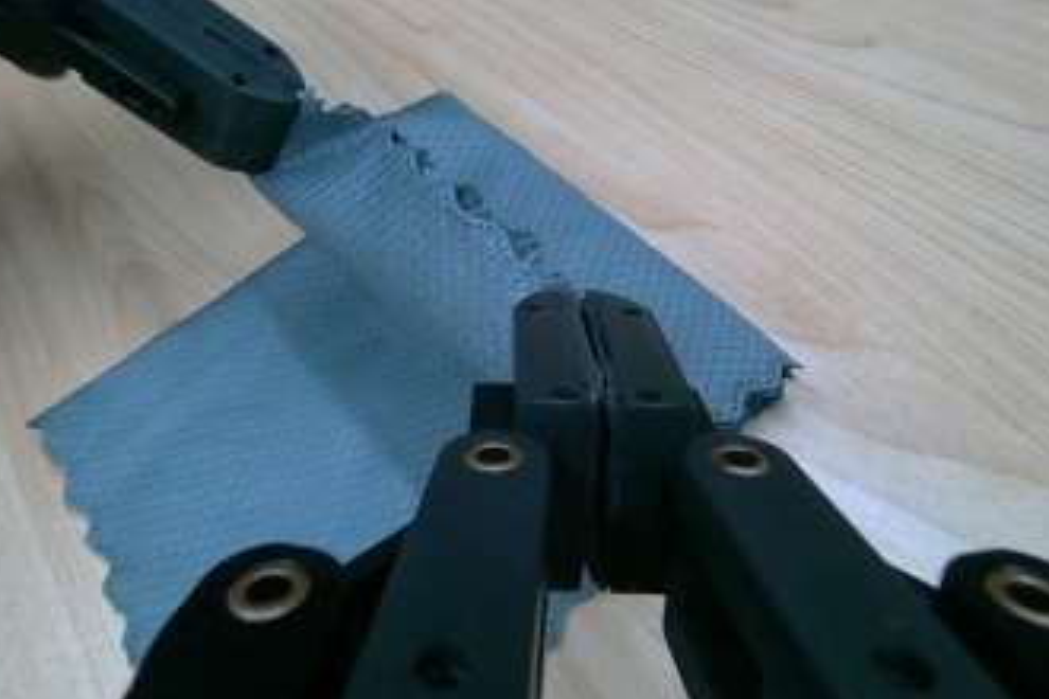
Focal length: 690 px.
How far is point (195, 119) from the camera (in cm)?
13.6
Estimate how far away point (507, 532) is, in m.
0.06
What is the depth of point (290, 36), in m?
0.26
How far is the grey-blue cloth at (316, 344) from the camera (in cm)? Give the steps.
True size ≈ 15.0 cm
Opposite edges: (50, 451), (617, 225)
Size in the image = sqrt((617 - 50)^2 + (451 - 225)^2) = 610 px
Depth = focal length * true size / size in the image = 690 * 15.0 / 610 = 17.0 cm
